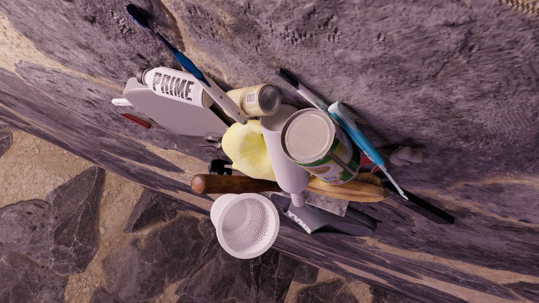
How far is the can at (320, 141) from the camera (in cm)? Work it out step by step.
Edge pixels: (286, 121), (358, 170)
Physical span parallel to the image plane ≈ 10.9 cm
Apparent span = sqrt((358 - 286)^2 + (170 - 121)^2) = 87 px
Focal length ≈ 390 px
Depth = focal length * physical span / apparent span = 390 * 10.9 / 87 = 48.9 cm
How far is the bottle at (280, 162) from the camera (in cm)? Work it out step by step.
Edge pixels: (280, 105), (300, 207)
Physical span parallel to the image plane ≈ 15.1 cm
Apparent span = sqrt((300 - 280)^2 + (207 - 105)^2) = 104 px
Depth = focal length * physical span / apparent span = 390 * 15.1 / 104 = 56.6 cm
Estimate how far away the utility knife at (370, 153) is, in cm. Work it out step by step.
Edge pixels: (330, 106), (408, 198)
Physical span parallel to the image plane ≈ 14.9 cm
Apparent span = sqrt((408 - 330)^2 + (198 - 106)^2) = 121 px
Depth = focal length * physical span / apparent span = 390 * 14.9 / 121 = 48.0 cm
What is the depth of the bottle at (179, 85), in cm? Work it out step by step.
Edge pixels: (136, 75), (211, 97)
Physical span parallel to the image plane ≈ 10.8 cm
Apparent span = sqrt((211 - 136)^2 + (97 - 75)^2) = 78 px
Depth = focal length * physical span / apparent span = 390 * 10.8 / 78 = 54.0 cm
